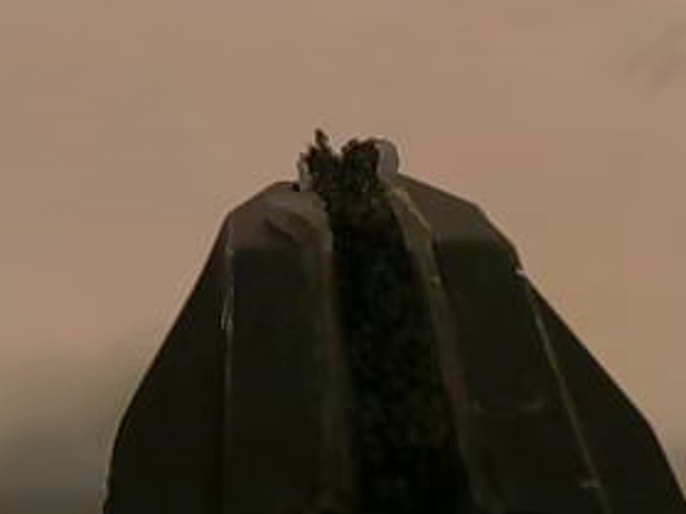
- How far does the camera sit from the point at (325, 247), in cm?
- Somewhere near 8.1 cm.
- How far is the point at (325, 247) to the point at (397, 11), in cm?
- Straight line: 23.0 cm.
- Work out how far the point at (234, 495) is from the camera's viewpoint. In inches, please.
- 2.5 in.
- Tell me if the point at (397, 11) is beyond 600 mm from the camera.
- no
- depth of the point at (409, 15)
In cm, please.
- The point at (409, 15) sits about 29.8 cm away.
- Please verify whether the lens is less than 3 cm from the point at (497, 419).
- no
